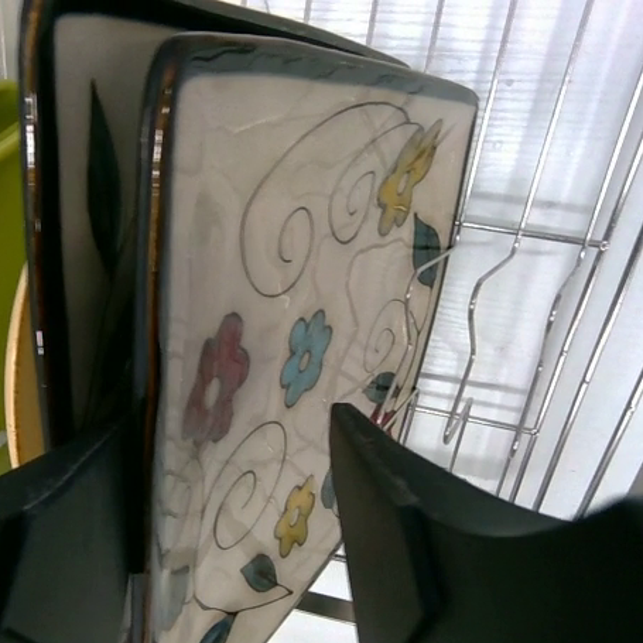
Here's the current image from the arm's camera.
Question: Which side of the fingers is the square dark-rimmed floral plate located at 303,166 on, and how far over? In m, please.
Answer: 0.016 metres to the right.

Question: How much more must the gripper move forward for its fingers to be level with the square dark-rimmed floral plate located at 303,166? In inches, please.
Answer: 1.8 inches.

